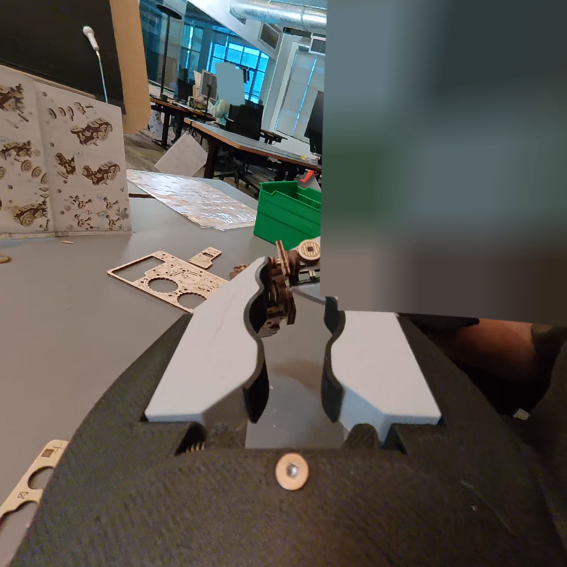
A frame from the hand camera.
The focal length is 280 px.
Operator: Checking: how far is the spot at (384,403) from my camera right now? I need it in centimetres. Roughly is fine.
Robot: 6 centimetres
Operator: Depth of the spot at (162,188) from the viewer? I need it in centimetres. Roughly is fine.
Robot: 63 centimetres
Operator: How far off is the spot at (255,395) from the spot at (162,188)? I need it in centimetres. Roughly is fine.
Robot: 66 centimetres
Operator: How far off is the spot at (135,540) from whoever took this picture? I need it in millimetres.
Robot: 43 millimetres
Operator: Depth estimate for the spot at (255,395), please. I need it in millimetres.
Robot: 72 millimetres
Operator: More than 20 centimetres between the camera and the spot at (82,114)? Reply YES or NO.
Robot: YES
